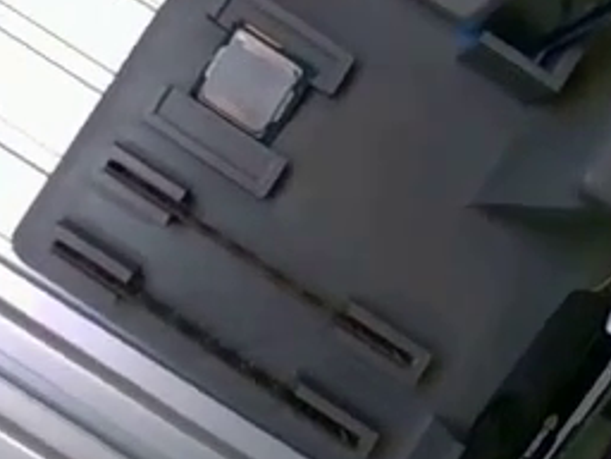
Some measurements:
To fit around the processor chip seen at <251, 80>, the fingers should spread 34mm.
